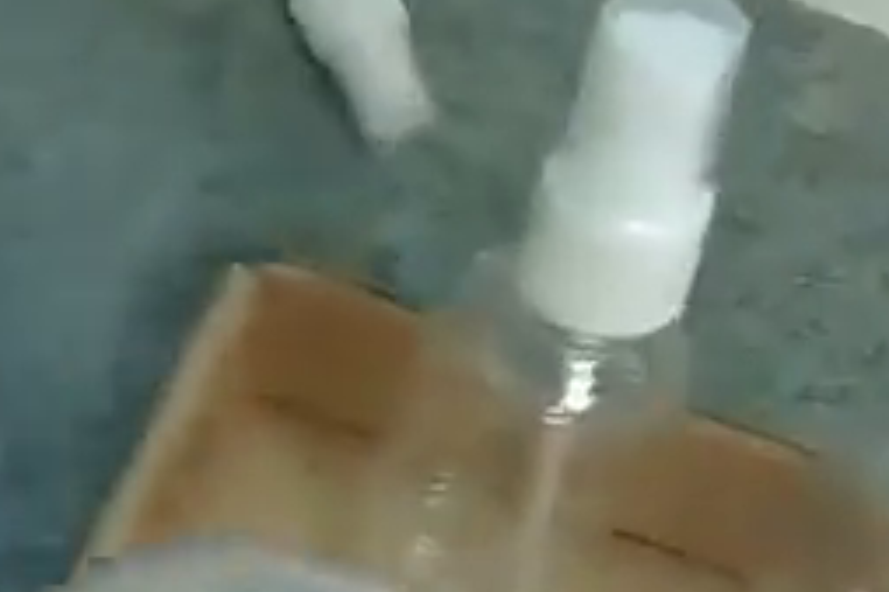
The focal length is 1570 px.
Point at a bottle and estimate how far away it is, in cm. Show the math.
Position in the image: (551, 369)
Edge pixels: (480, 256), (688, 372)
Span in the image = sqrt((688 - 480)**2 + (372 - 256)**2) = 238 px
Real span ~ 3.5 cm
Depth = focal length * real span / span in the image = 1570 * 3.5 / 238 = 23.1 cm
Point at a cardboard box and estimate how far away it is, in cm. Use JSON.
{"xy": [278, 404], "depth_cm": 32.0}
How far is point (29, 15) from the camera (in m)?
0.36
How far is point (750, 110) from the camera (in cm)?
36.8
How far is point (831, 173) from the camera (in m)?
0.36
